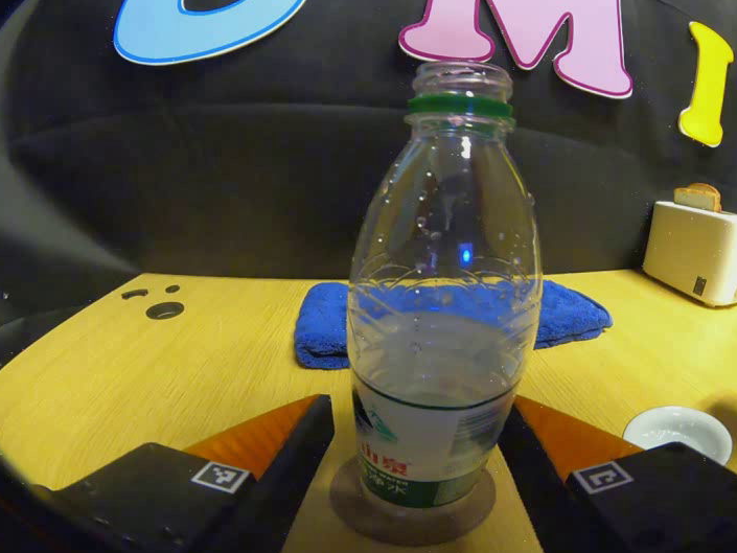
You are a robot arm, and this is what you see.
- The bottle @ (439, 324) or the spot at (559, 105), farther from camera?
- The spot at (559, 105), by depth.
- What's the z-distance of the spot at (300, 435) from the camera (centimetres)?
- The camera is 11.9 centimetres from the spot at (300, 435).
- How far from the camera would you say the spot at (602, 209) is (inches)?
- Around 16.0 inches.
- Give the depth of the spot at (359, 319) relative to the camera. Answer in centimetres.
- About 10.5 centimetres from the camera.
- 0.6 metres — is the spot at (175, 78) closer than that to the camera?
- yes
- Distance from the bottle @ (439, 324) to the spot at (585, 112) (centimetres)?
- That's roughly 43.7 centimetres.
